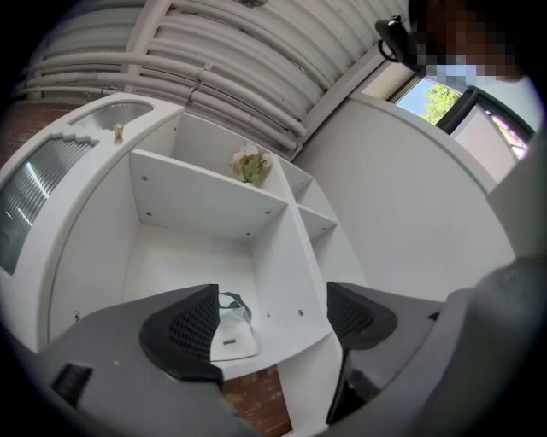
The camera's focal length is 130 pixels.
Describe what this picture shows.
A wide-angle view past a grey gripper shows a white cabinet with its door open, holding a small bunch of flowers in an upper compartment and a white object lower down.
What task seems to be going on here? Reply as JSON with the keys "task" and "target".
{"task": "reaching into or placing something in an open cabinet", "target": "white object in the lower compartment"}
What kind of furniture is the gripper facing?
A white cabinet with open compartments
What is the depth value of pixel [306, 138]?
The camera sees pixel [306, 138] at a depth of 127.7 centimetres.
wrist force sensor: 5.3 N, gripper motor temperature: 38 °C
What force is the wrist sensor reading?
5.3 N
